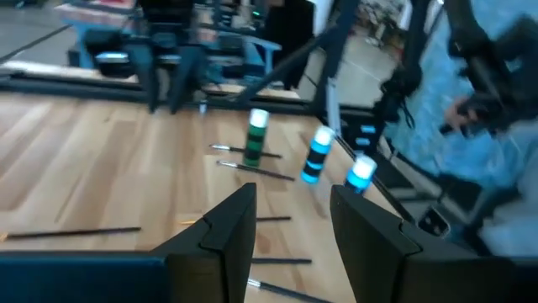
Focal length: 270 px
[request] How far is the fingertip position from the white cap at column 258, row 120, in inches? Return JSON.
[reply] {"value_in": 13.8}
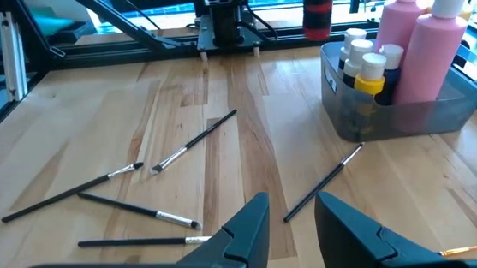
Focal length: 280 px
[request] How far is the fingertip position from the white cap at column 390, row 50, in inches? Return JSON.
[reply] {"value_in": 11.4}
